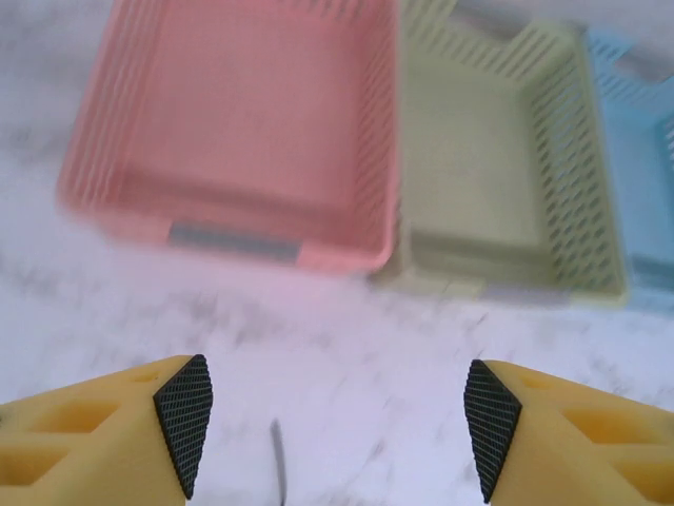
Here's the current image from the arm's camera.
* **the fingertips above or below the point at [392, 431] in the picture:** above
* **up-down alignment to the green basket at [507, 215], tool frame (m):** 0.102 down
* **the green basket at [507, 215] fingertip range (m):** 0.381
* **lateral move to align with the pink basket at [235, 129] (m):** 0.096 left
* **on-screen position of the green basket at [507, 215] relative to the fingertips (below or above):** above
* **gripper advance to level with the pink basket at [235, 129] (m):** 0.303
